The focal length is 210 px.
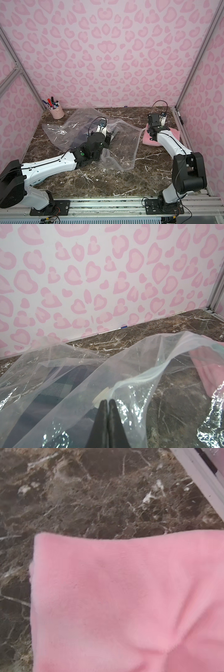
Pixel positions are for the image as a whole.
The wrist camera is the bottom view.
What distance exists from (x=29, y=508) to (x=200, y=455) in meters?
0.290

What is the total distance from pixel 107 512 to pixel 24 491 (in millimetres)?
109

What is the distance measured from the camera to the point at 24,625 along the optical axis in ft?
0.791

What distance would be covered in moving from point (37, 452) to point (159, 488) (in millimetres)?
175

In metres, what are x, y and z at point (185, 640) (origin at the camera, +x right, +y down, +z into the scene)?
(0.073, 0.075, 0.195)

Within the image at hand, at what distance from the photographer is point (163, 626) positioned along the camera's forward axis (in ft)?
0.658

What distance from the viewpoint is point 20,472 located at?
313 millimetres

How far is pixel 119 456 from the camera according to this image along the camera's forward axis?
0.316 meters

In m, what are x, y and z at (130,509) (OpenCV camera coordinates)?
(0.027, -0.063, 0.283)

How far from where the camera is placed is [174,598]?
20.8cm

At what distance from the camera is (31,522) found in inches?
11.18

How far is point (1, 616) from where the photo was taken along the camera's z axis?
0.808 ft

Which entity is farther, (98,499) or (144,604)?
(98,499)

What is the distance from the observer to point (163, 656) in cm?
19.3

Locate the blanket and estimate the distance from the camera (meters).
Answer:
(150, 590), 0.212 meters

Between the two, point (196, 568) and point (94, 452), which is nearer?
point (196, 568)

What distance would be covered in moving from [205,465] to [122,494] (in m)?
0.152
